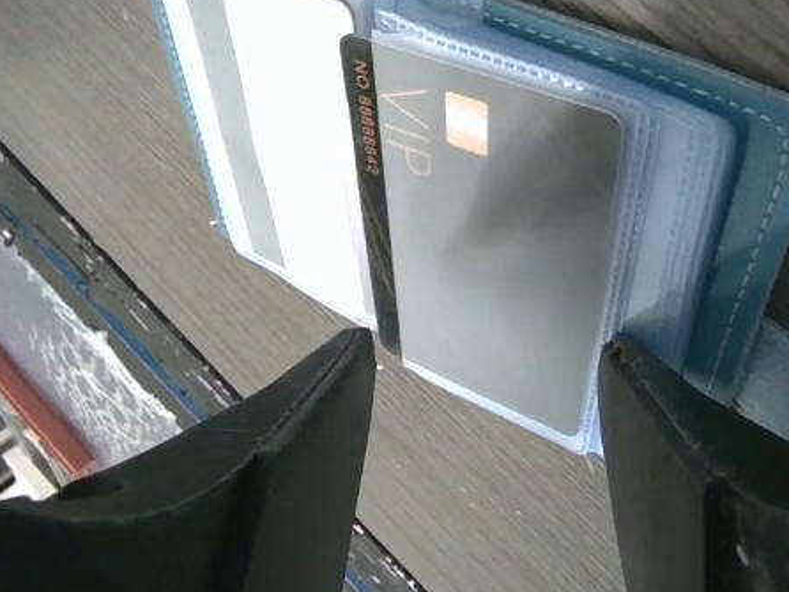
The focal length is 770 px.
Measure how far the blue card holder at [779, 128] is from the gripper's fingertips. I need it in inches. -> 3
What's the z-distance of the black VIP credit card at [497, 154] from the camera? I need it in inches. -> 5
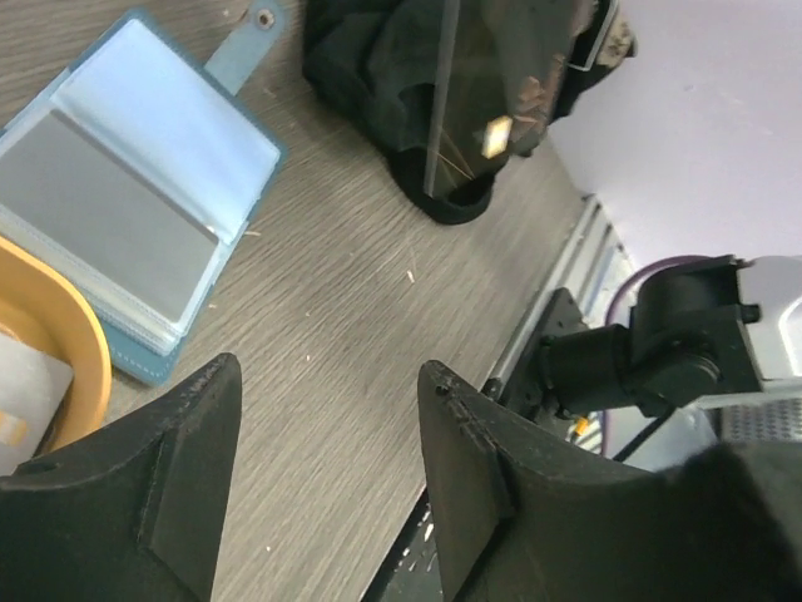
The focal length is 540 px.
Measure how far the blue card holder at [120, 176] is from the gripper's fingertips. I need it in inches. -> 5
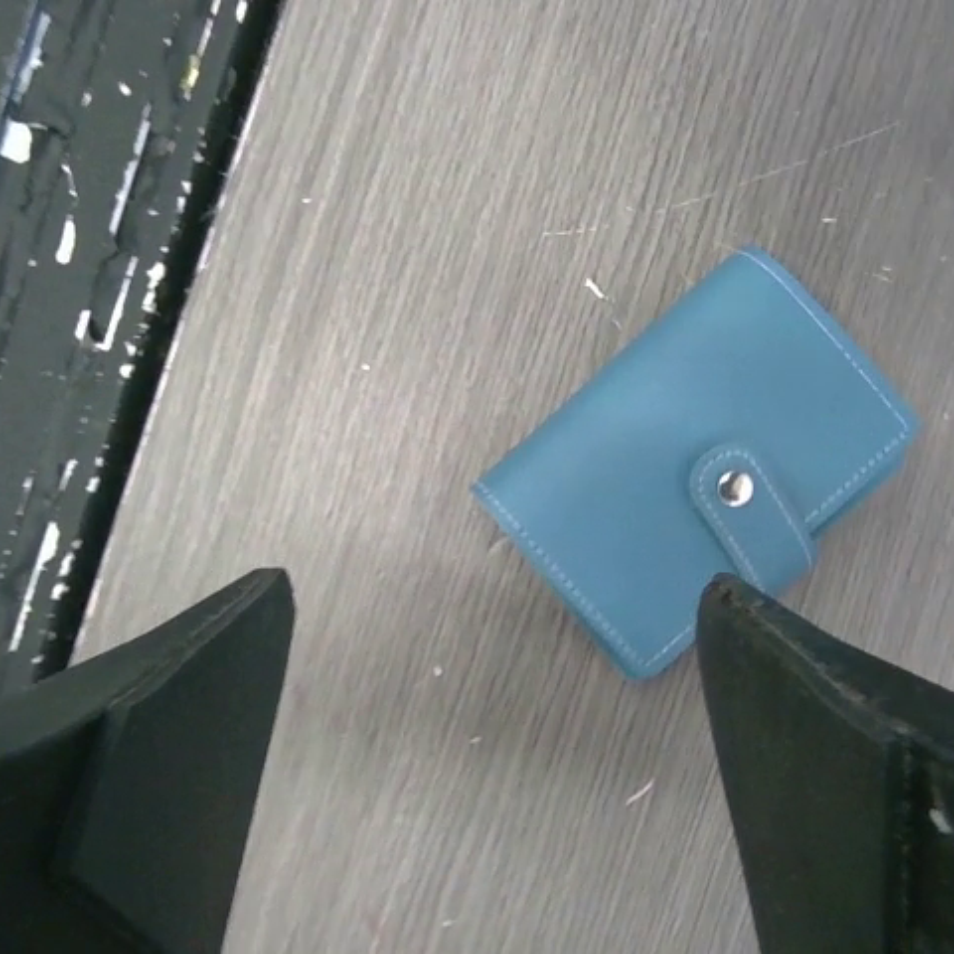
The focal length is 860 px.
Measure how far the card holder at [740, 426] is from the gripper's fingertips. I need it in inches. -> 4
